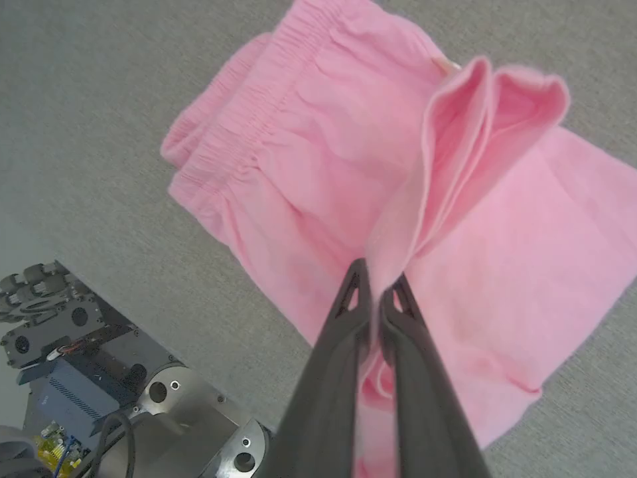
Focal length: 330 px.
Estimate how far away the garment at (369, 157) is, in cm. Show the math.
True size ≈ 22.4 cm
Edge pixels: (238, 51), (588, 334)
Apparent size = √((588 - 238)² + (334 - 51)²) = 450 px
Depth = focal length · true size / apparent size = 330 · 22.4 / 450 = 16.4 cm
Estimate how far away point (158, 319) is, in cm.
19.6
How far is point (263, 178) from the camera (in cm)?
16.2
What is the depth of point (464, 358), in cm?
15.4
